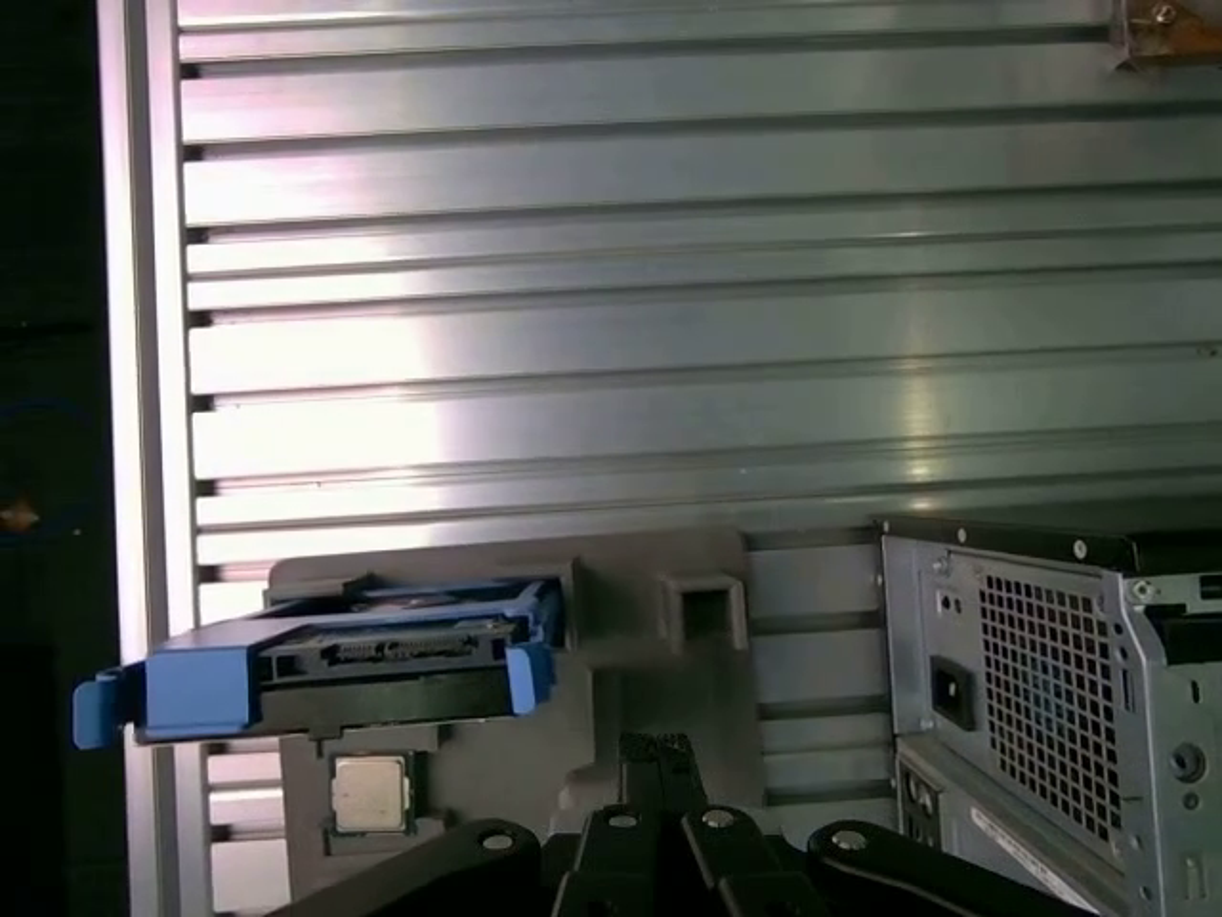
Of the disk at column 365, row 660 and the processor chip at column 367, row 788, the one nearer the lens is the disk.
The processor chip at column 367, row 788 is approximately 3 centimeters in width.
